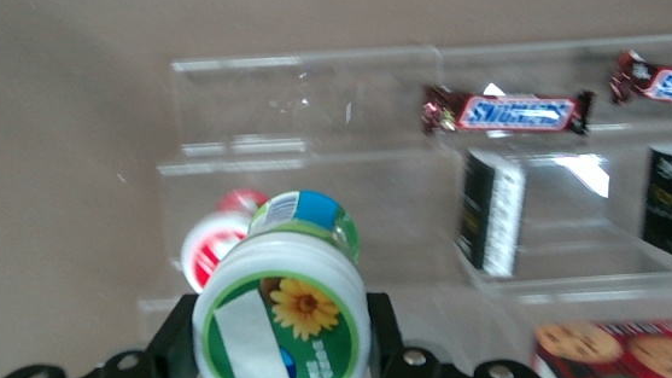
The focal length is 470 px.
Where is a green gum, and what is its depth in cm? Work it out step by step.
Position in the image: (281, 342)
Endpoints: (191, 323), (364, 297)
Size in pixels = sqrt((364 - 191)^2 + (323 - 297)^2) = 175 px
Actual size ≈ 5.0 cm
Distance from the camera = focal length * actual size / size in pixels = 470 * 5.0 / 175 = 13.4 cm
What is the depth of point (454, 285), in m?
0.457
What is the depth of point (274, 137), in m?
0.437
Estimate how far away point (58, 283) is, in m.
0.460
